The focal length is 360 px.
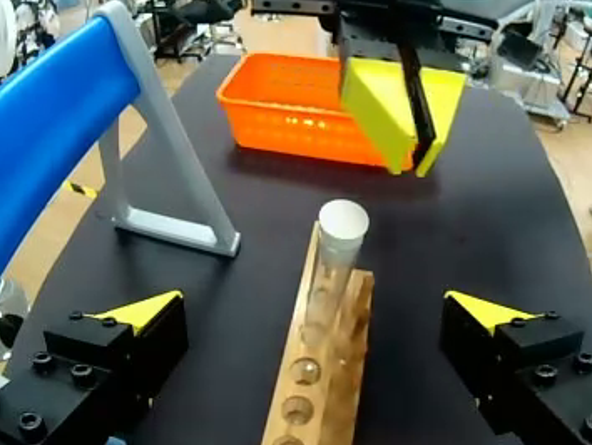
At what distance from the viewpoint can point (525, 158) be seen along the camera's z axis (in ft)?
1.66

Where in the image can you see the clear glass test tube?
[331,260]

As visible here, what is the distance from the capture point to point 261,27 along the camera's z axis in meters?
2.63

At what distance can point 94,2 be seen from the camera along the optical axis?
3.08 meters

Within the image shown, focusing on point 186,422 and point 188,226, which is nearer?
point 186,422

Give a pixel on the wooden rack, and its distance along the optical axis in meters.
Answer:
[311, 420], 0.214 meters

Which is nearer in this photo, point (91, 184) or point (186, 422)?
point (186, 422)

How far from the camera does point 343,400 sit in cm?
28.3

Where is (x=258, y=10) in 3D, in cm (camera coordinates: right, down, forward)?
(-2.1, -10.8, 15.9)

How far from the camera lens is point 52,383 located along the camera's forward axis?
0.186 ft

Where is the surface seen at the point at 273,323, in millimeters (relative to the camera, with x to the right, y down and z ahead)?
(-23, 102, 347)

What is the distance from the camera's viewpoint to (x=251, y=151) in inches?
19.77

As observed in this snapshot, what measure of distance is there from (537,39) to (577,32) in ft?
6.73

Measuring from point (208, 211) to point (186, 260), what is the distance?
7.8cm

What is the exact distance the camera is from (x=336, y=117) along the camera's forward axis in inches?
16.50

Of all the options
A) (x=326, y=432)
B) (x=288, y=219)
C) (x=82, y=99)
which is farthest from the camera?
(x=288, y=219)

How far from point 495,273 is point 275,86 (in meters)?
0.44

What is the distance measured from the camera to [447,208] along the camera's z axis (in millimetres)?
441

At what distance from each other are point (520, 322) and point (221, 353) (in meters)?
0.30
